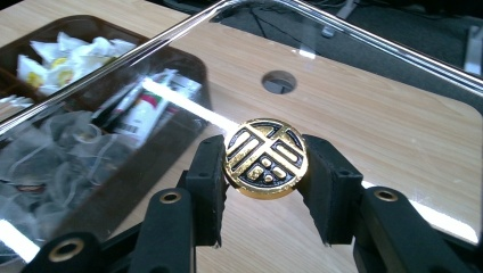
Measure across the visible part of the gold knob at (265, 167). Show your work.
True size ≈ 3.1 cm
Edges: (265, 118), (265, 198)
Size in the image = 198 − 118 = 80 px
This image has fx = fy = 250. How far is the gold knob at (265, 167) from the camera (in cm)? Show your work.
Distance = focal length × true size / size in the image = 250 × 3.1 / 80 = 9.7 cm
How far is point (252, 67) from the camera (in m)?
0.372
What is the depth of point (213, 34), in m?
0.423
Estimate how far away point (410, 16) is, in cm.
164.0
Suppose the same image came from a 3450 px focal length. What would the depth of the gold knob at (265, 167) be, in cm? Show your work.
Distance = focal length × true size / size in the image = 3450 × 3.1 / 80 = 133.7 cm
